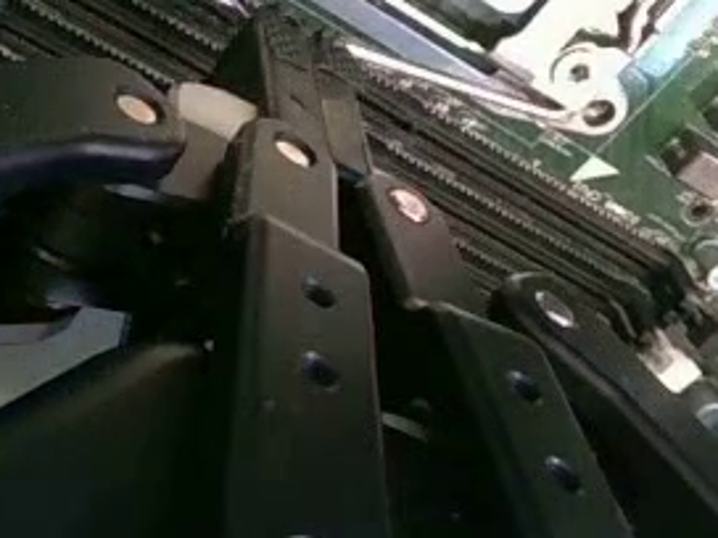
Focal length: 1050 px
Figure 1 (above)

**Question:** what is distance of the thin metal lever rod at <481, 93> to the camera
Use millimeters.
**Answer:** 181

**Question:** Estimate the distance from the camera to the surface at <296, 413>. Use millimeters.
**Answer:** 78

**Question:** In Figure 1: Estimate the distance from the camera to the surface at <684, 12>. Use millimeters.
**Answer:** 177

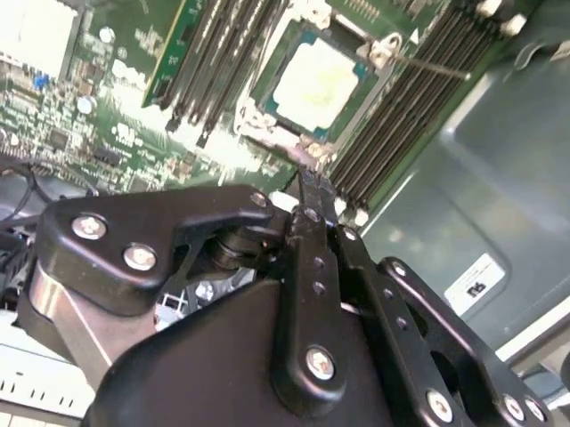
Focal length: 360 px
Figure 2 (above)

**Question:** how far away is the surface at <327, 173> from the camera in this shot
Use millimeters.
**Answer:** 257

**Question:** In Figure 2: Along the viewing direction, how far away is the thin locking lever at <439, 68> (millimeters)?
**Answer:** 221

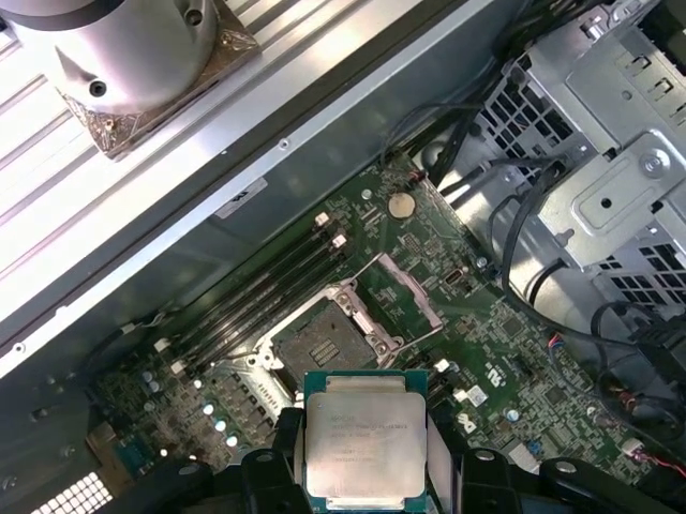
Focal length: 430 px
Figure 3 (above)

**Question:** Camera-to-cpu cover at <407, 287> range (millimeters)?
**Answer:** 320

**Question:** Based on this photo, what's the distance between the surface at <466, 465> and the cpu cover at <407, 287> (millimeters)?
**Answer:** 217

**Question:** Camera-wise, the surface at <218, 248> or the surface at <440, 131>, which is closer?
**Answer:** surface at <218, 248>

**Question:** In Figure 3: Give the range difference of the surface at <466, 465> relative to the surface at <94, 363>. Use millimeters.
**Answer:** -173

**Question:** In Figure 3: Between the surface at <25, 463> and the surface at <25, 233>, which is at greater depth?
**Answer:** surface at <25, 233>

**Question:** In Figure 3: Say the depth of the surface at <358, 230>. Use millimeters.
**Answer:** 325

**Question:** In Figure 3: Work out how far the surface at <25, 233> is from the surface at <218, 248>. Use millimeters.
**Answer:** 209

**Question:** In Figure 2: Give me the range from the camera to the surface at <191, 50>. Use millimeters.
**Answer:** 206

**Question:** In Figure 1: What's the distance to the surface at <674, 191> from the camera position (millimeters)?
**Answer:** 202

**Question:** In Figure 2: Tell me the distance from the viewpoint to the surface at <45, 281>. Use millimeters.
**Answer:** 67

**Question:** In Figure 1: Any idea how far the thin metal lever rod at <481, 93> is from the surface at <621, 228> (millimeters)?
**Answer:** 43

